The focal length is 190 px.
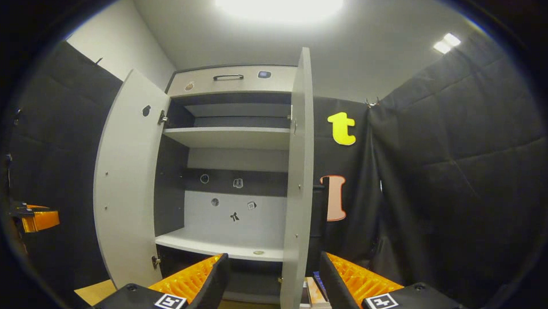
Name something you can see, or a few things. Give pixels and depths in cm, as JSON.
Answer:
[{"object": "lone grey double-door shoe cabinet", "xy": [230, 139], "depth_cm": 68.4}]

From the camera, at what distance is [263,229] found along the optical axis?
781 millimetres

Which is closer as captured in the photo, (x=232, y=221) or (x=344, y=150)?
(x=232, y=221)

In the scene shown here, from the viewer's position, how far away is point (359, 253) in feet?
3.02

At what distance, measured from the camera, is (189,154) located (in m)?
0.86

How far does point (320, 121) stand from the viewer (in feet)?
4.09

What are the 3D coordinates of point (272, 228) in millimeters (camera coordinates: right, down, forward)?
(-8, 383, 781)

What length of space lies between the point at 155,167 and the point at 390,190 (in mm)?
1166

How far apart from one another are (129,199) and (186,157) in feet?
1.46

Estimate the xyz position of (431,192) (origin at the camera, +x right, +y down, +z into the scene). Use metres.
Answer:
(0.706, 0.158, 0.579)

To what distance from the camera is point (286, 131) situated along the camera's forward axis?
56.3 cm

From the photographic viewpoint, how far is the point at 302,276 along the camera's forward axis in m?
0.24

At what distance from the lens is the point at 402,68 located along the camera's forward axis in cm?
112.2

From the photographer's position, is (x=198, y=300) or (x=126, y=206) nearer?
(x=198, y=300)

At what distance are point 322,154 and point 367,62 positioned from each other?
978mm

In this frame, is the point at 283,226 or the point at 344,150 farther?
the point at 344,150

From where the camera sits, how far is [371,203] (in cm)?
100.8

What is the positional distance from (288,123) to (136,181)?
26.73 inches
